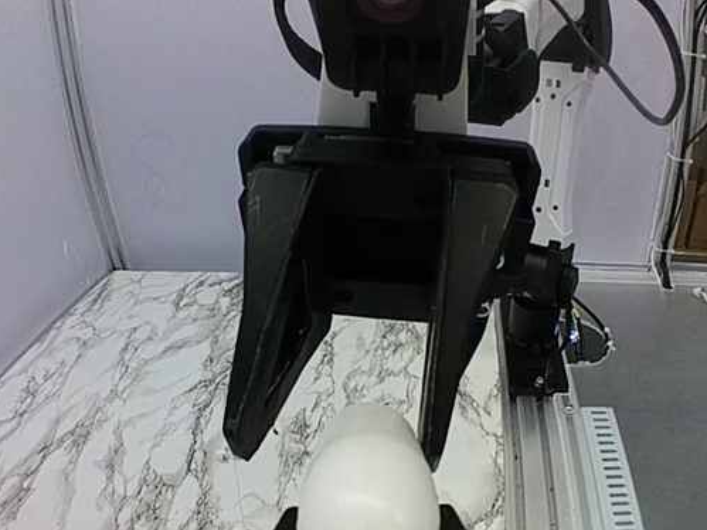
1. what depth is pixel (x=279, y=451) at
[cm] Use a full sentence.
Pixel (x=279, y=451) lies at roughly 45.4 cm from the camera.
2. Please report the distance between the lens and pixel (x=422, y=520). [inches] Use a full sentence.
The camera is separated from pixel (x=422, y=520) by 2.6 in.
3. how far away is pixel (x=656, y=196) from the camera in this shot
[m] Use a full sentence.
The distance between the lens and pixel (x=656, y=196) is 0.645 m.
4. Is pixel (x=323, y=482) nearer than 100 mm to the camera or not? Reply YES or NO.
YES
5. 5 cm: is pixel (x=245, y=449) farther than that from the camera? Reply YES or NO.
YES
